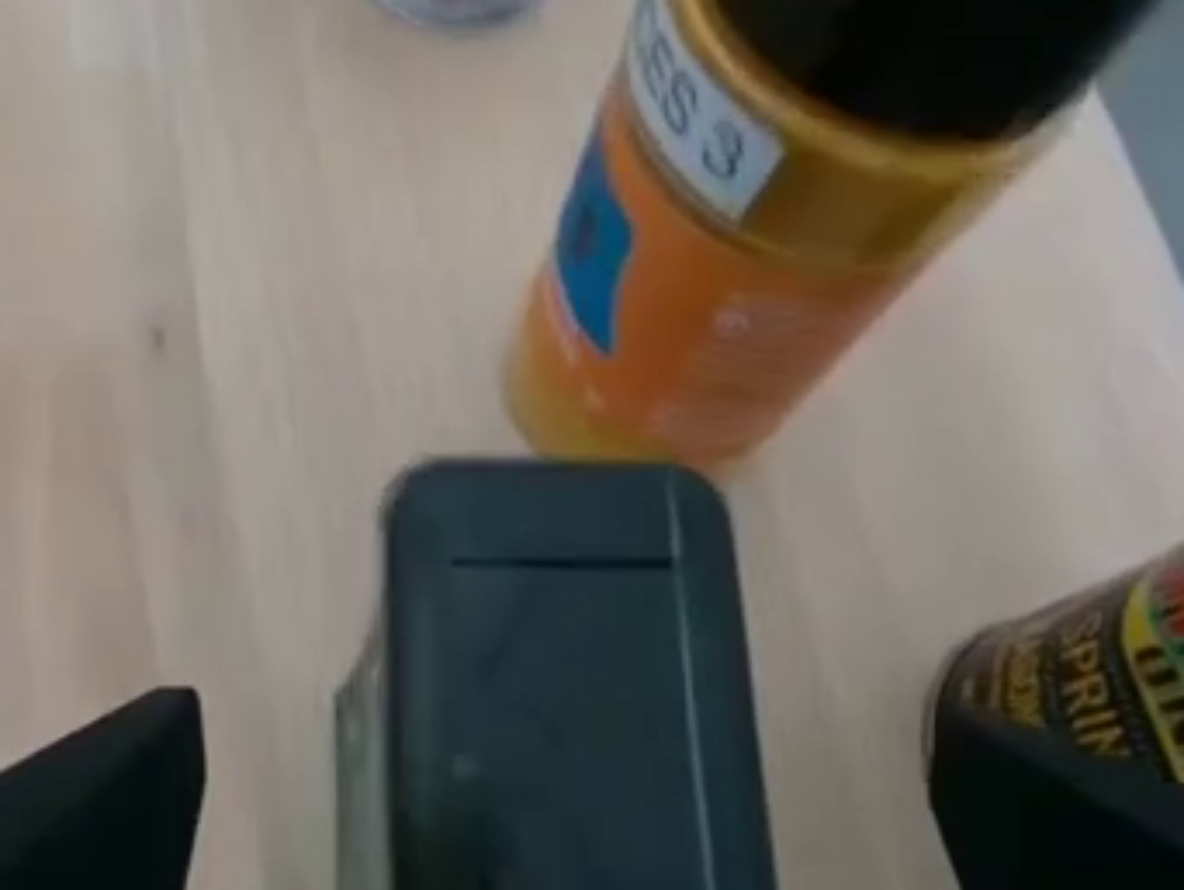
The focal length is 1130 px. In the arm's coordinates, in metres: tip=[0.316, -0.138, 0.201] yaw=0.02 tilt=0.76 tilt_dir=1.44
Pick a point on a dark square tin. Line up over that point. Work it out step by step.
Dark square tin: pixel (566, 756)
Where the gripper would land: (577, 746)
Gap right in the image ≈ -0.005 m
Gap up in the image ≈ -0.005 m
Image right, in the arm's axes = (cos(yaw), sin(yaw)) = (cos(0.02), sin(0.02)) = (1.000, 0.020)
Image up, in the arm's axes = (-sin(yaw), cos(yaw)) = (-0.020, 1.000)
Move = gap right · image right + gap up · image up = -0.005 · (1.000, 0.020) + (-0.005) · (-0.020, 1.000) = (-0.005, -0.005) m
Target = tip + move = (0.316, -0.138) + (-0.005, -0.005) = (0.311, -0.143) m
Distance to move = √((-0.005)² + (-0.005)²) = 0.007 m
Already lined up (within 0.02 m)? 0.007 < 0.02, so yes
